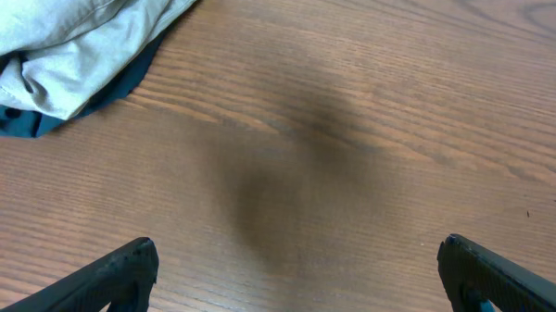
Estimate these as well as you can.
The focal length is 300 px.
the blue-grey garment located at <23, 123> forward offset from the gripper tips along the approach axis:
16.3 centimeters
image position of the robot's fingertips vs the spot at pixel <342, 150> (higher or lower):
Lower
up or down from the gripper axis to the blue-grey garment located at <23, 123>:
Down
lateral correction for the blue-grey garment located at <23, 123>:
Left
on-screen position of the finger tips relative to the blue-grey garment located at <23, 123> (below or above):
Below
